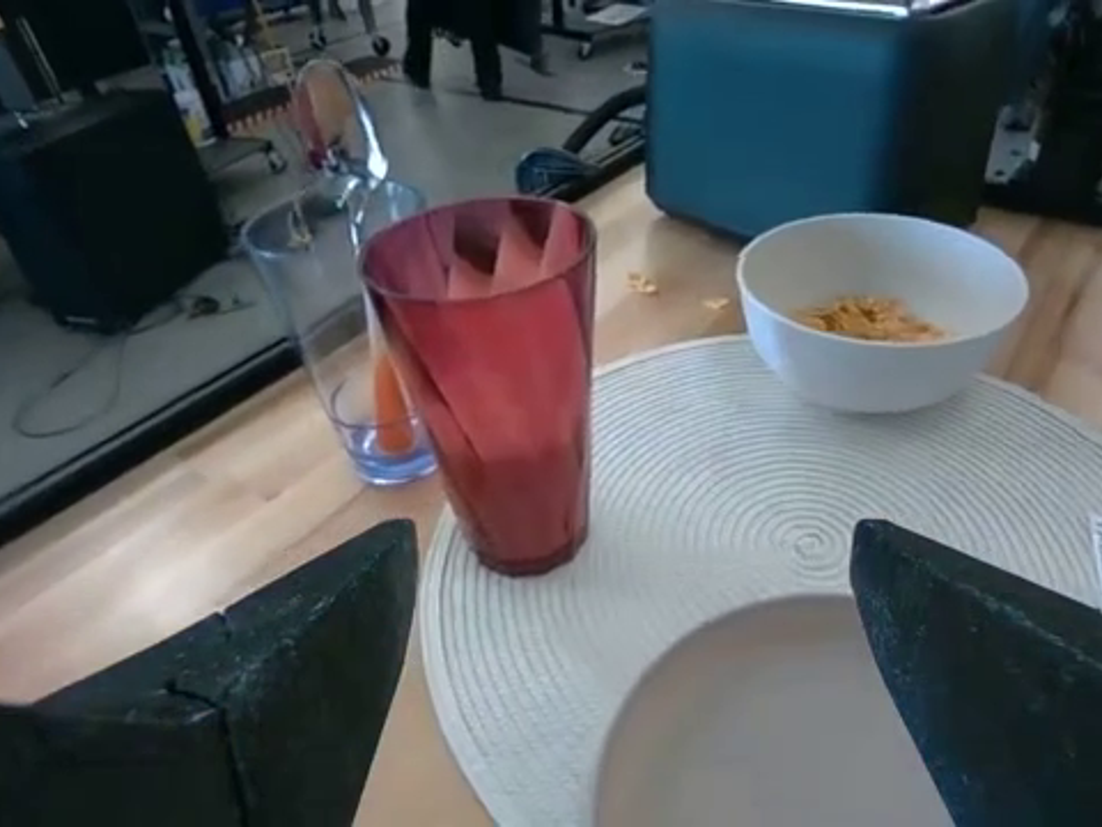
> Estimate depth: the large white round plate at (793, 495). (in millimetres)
375 mm.
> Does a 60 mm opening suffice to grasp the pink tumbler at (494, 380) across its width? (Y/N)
N.
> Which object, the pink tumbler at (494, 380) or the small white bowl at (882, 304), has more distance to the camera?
The small white bowl.
